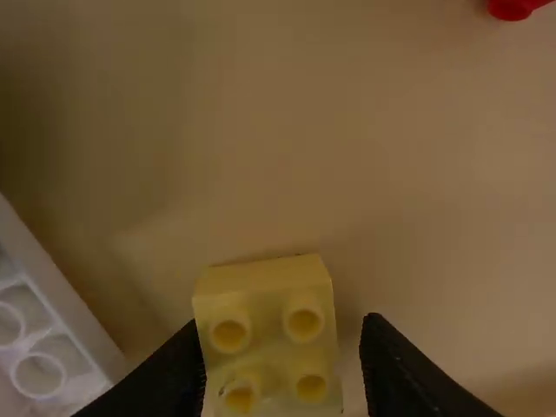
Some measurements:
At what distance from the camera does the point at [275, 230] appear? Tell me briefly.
Around 9.3 cm.
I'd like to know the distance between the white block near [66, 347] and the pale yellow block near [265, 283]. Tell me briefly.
Roughly 5.1 cm.
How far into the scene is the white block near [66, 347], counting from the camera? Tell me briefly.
About 8.1 cm.
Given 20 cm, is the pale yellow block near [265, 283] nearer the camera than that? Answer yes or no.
yes
